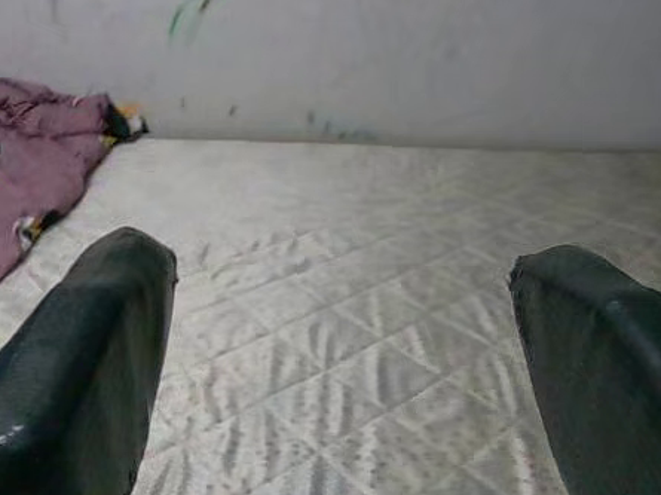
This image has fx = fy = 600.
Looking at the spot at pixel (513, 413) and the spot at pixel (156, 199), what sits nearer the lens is the spot at pixel (513, 413).
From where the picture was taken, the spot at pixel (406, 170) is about 1271 millimetres away.
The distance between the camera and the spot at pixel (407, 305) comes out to 842 millimetres.
